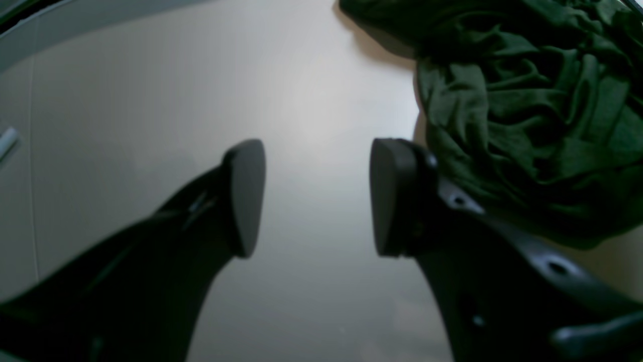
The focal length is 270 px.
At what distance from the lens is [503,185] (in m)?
0.199

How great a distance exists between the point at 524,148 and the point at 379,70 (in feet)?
0.498

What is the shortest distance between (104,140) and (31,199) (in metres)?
0.066

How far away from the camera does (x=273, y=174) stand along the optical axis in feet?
0.724

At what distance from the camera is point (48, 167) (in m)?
0.215

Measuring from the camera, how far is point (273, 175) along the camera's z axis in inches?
8.67

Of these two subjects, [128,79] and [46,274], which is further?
[128,79]

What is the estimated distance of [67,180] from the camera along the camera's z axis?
0.211m

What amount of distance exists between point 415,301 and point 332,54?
0.247 m

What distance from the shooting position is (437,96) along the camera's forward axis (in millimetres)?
242

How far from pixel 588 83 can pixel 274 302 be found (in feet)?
0.934

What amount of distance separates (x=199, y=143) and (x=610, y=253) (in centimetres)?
33.3

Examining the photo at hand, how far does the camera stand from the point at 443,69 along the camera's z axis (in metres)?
0.261

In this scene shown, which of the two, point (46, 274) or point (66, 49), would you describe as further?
point (66, 49)

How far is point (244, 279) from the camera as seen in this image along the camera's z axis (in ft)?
0.602

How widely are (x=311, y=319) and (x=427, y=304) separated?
77 mm

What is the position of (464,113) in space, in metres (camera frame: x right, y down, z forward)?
(0.113, -0.058, 0.223)

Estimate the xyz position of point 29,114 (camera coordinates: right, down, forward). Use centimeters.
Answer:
(-26.7, -6.2, 23.9)

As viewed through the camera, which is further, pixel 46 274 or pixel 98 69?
pixel 98 69

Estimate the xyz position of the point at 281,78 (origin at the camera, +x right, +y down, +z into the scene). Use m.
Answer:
(-0.046, -0.105, 0.271)

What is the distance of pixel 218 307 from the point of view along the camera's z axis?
175 millimetres
